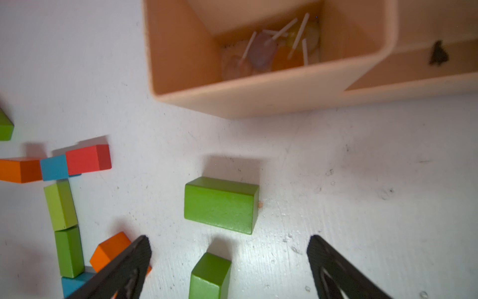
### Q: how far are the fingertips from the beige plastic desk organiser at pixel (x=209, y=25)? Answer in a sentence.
The separation between the fingertips and the beige plastic desk organiser measures 0.136 m.

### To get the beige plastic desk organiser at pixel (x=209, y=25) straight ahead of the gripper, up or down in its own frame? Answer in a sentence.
In gripper coordinates, the vertical direction toward the beige plastic desk organiser at pixel (x=209, y=25) is up.

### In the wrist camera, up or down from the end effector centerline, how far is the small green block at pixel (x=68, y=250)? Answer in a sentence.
The vertical component of the small green block at pixel (x=68, y=250)'s offset from the gripper axis, in the wrist image, is 0.130 m down.

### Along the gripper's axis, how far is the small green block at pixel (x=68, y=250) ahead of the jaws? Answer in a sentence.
To be level with the small green block at pixel (x=68, y=250), the gripper must still advance 0.082 m.

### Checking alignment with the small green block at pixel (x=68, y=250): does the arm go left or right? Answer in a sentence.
Aligning the TCP with the small green block at pixel (x=68, y=250) requires a shift to the left.

